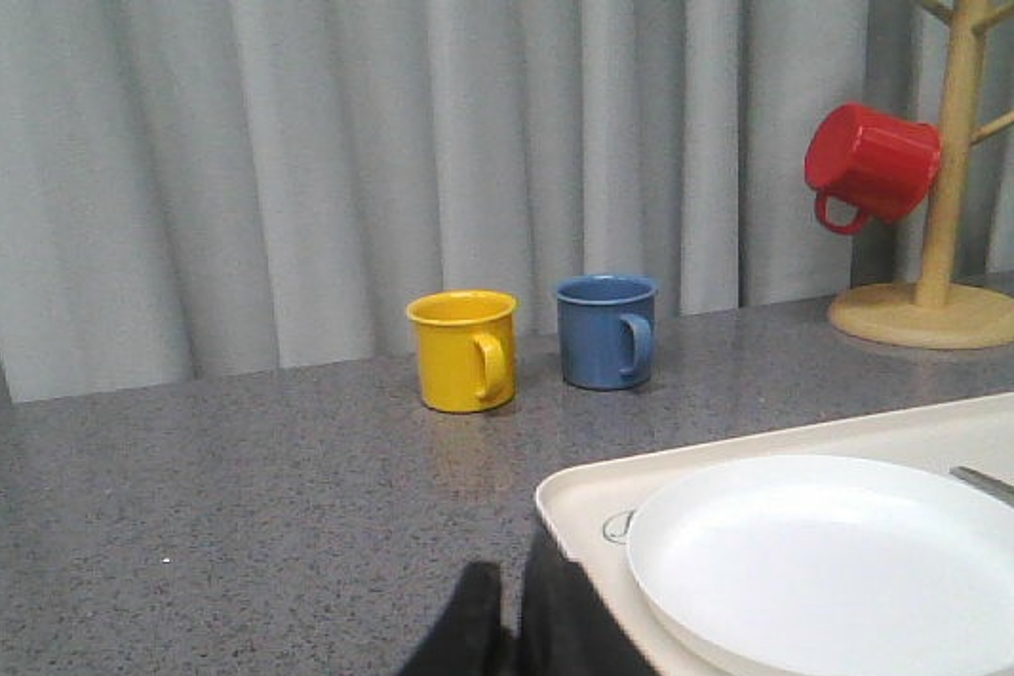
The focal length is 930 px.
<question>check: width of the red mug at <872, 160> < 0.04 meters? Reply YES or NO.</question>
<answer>NO.</answer>
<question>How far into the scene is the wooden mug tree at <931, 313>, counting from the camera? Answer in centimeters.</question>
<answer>75.1 centimeters.</answer>
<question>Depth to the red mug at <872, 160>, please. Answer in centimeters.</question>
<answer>67.3 centimeters.</answer>
